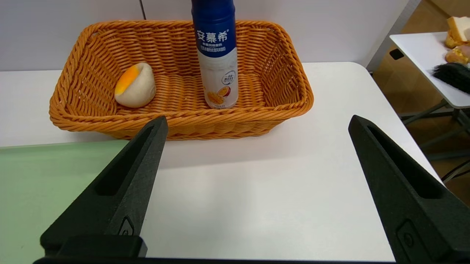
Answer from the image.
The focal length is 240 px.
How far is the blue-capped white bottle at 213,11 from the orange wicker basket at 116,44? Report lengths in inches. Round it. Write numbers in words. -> eight inches
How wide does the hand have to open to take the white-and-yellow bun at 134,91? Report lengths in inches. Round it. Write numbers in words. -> two inches
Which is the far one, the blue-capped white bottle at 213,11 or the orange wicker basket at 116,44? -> the orange wicker basket
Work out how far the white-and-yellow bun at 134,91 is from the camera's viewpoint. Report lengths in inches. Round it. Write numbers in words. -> thirteen inches
